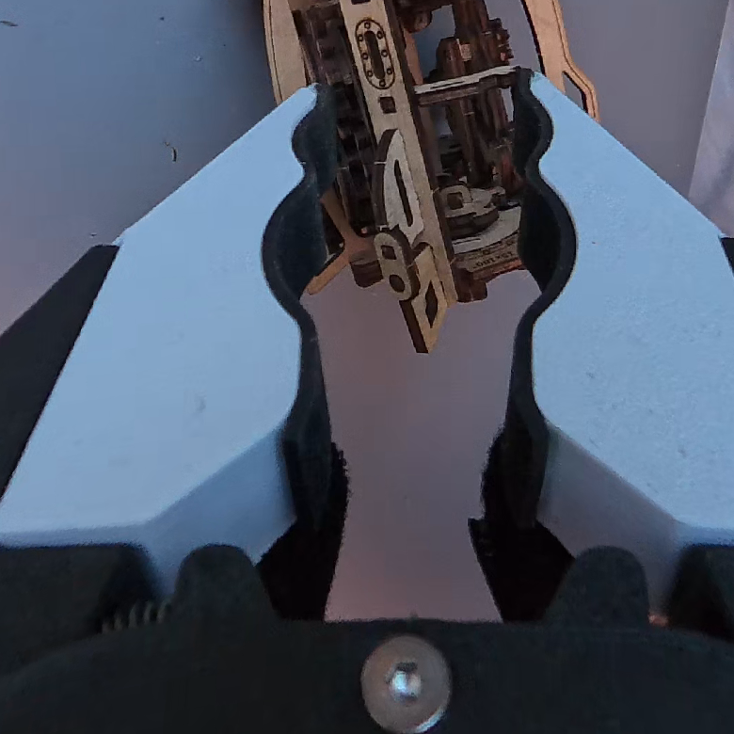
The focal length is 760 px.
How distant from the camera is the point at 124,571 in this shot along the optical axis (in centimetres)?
7.1

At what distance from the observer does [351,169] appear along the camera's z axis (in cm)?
15.3

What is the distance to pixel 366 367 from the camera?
0.238 meters

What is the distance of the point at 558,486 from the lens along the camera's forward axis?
0.075 meters

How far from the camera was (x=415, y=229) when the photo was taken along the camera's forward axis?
0.144 meters

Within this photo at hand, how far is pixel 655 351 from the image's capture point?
7.9 centimetres

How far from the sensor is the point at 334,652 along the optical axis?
2.35 inches

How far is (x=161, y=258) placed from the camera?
0.308 feet
